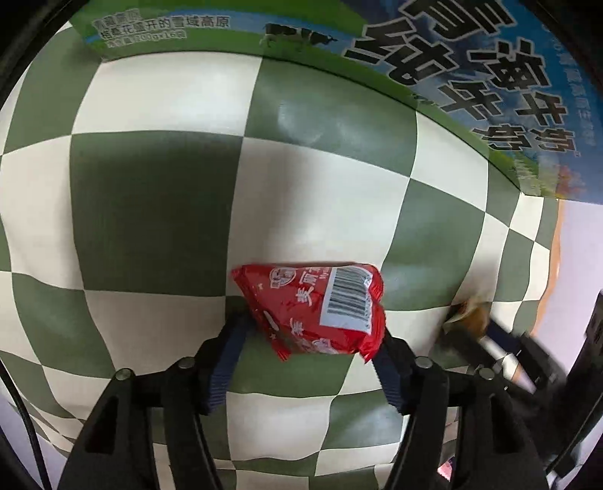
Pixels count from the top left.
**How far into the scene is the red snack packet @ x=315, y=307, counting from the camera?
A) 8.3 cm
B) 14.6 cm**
A

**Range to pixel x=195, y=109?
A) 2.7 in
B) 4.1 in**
A

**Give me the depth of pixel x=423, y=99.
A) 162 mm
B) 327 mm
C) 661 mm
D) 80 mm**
D

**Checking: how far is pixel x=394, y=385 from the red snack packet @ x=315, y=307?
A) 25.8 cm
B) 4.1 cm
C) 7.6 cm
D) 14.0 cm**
B

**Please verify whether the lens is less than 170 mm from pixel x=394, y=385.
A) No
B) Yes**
B

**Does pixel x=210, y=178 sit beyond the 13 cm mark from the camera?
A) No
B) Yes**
A

